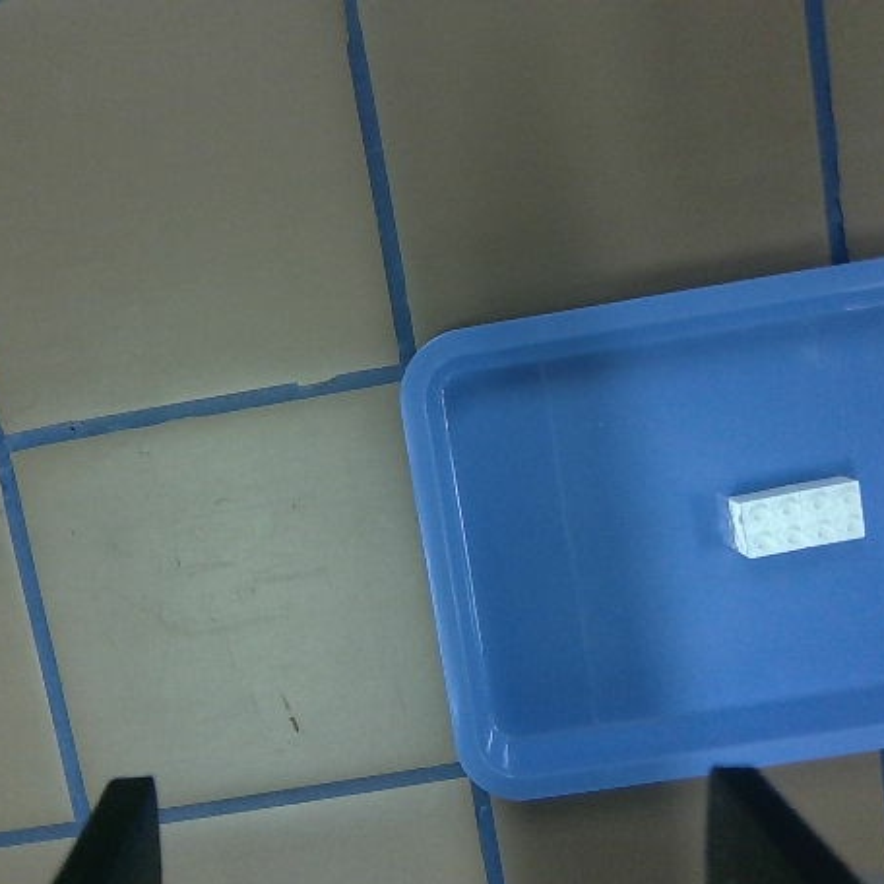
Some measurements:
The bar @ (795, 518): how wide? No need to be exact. 35 mm
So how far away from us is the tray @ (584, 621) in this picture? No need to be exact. 521 mm
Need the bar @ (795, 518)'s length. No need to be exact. 71 mm
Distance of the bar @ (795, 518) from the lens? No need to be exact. 488 mm
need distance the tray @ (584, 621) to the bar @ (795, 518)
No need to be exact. 127 mm
